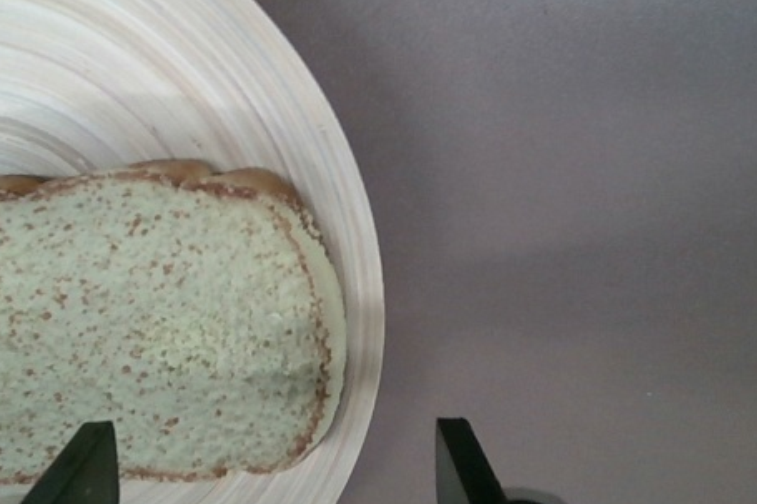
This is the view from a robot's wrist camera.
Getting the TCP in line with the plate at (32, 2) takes 3.1 inches left and 4.7 inches up.
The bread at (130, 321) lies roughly 2.5 inches from the fingertips.
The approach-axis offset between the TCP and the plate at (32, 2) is 2.0 inches.
